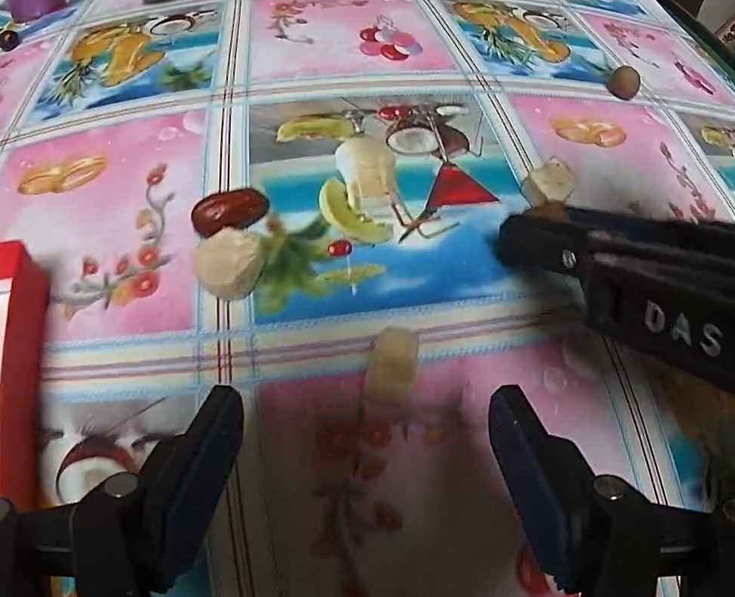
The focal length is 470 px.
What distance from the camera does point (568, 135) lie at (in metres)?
0.23

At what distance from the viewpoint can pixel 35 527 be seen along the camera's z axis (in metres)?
0.07

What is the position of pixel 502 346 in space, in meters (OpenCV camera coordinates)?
(0.049, 0.018, 0.164)

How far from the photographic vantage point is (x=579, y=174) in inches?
8.47

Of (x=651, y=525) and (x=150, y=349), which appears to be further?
(x=150, y=349)

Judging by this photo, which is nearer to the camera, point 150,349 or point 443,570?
point 443,570

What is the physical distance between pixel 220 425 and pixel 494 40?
0.30m

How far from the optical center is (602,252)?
0.12 meters

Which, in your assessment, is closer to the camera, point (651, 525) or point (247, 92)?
point (651, 525)

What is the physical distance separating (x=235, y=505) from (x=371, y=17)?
0.999 ft

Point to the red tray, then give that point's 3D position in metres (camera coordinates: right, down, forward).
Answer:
(25, 353), at (-0.120, 0.021, 0.131)

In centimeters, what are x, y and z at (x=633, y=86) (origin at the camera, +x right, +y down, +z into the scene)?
(17.7, -13.8, 24.8)

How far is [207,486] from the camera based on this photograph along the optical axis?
0.09 meters

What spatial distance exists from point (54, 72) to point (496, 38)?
12.30 inches

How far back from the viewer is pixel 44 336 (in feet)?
0.49

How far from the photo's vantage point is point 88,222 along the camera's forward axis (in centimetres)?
17.9

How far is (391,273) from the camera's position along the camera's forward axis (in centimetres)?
17.7

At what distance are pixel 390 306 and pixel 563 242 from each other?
2.57 inches
